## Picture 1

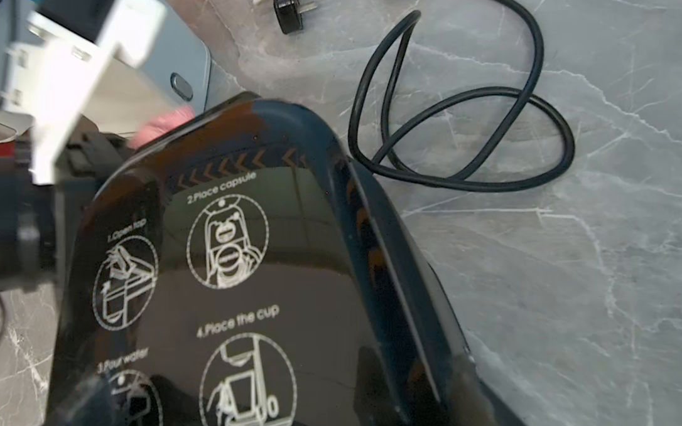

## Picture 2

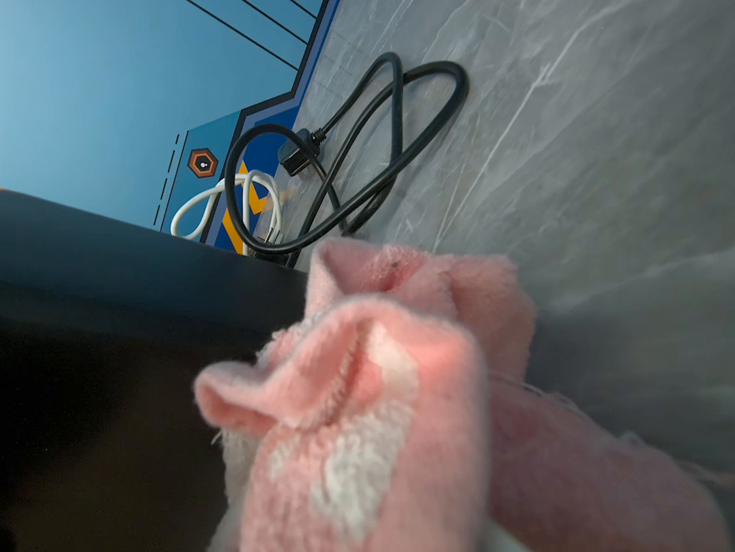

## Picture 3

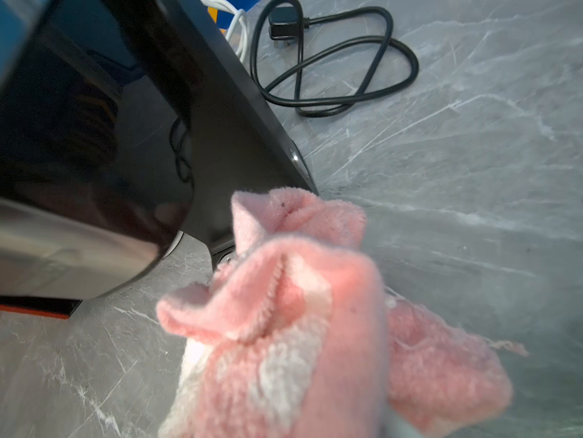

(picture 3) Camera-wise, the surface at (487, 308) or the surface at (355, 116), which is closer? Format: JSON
{"value": "surface at (487, 308)"}
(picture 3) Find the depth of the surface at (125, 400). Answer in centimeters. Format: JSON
{"value_cm": 26}
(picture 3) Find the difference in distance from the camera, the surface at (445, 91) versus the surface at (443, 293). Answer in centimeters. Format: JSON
{"value_cm": 5}
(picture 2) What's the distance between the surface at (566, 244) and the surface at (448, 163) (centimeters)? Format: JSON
{"value_cm": 8}
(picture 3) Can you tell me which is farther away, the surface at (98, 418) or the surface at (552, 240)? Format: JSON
{"value": "surface at (98, 418)"}
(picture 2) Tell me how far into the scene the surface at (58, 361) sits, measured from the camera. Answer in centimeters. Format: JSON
{"value_cm": 7}
